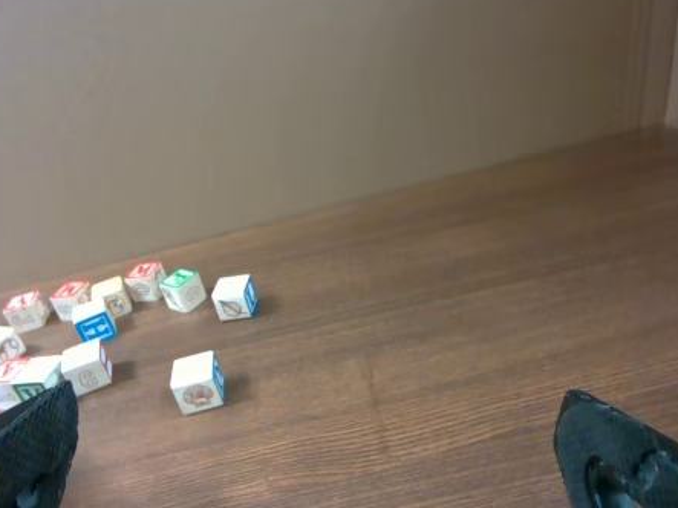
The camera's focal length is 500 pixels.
<question>Discarding the one that sits lower in the picture, which of the pale cream cube seen at (x=88, y=371) or the blue-lettered cube seen at (x=234, y=293) is kept?
A: the blue-lettered cube
B: the pale cream cube</question>
<answer>A: the blue-lettered cube</answer>
<question>Putting the blue-lettered cube seen at (x=234, y=293) and the blue-faced cube seen at (x=95, y=325) in a lunchbox without changing their sideways order in the image, on which side does the blue-faced cube seen at (x=95, y=325) end up: left or right?
A: right
B: left</question>
<answer>B: left</answer>
<question>Which side of the blue-lettered cube seen at (x=234, y=293), right or left from the camera's view, is nearer to the blue-faced cube seen at (x=95, y=325) for a hand to reach in?
A: left
B: right</question>
<answer>A: left</answer>
<question>Turn the image upside down: which of the pale cream cube seen at (x=88, y=371) or the blue-lettered cube seen at (x=234, y=293) would now appear higher?
A: the pale cream cube
B: the blue-lettered cube</question>
<answer>A: the pale cream cube</answer>
